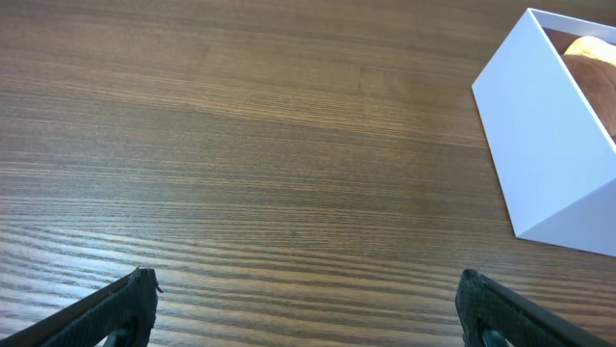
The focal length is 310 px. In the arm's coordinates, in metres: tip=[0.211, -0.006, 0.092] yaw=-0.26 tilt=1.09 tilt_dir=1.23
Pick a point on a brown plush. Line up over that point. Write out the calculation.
Brown plush: at (589, 58)
Where the gripper would land: (279, 337)
Gap right in the image ~ 0.235 m
Gap up in the image ~ 0.198 m
Image right, in the arm's axes = (cos(yaw), sin(yaw)) = (cos(-0.26), sin(-0.26)) = (0.966, -0.257)
Image up, in the arm's axes = (-sin(yaw), cos(yaw)) = (0.257, 0.966)
Move = gap right * image right + gap up * image up = 0.235 * (0.966, -0.257) + 0.198 * (0.257, 0.966) = (0.278, 0.131) m
New position = tip + move = (0.211, -0.006) + (0.278, 0.131) = (0.489, 0.125) m
Distance to move = sqrt(0.278**2 + 0.131**2) = 0.307 m
Lined up to begin with (within 0.02 m)? 0.307 >= 0.02, so no
